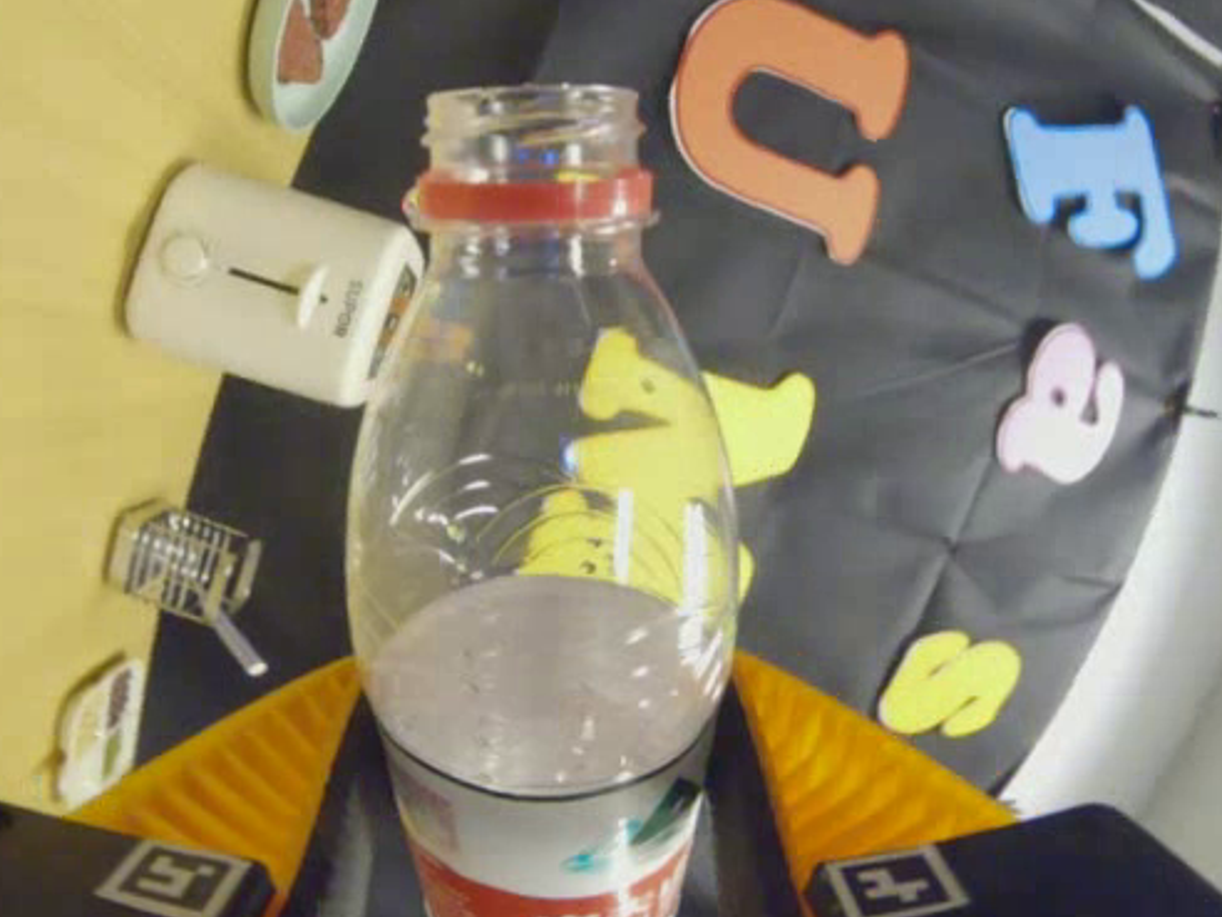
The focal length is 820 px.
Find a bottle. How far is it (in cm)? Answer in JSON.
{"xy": [535, 533], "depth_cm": 9.8}
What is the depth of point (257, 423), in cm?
78.1
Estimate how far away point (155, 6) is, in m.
0.378
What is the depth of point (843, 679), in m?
0.972
